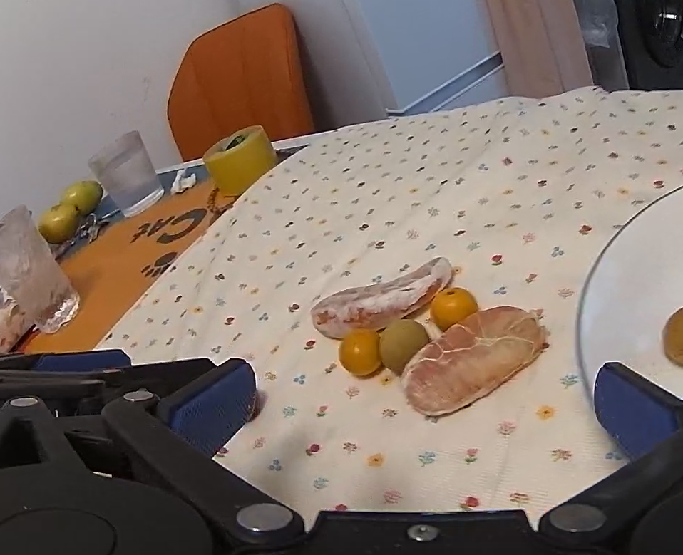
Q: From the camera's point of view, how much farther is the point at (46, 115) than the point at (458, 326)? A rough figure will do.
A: 88 centimeters
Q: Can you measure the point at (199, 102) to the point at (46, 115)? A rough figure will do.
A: 40 centimeters
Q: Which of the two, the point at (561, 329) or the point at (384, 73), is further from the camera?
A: The point at (384, 73)
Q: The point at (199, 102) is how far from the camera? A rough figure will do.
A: 127 centimeters
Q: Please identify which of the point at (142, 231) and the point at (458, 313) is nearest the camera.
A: The point at (458, 313)
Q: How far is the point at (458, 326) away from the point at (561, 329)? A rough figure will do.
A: 5 centimeters
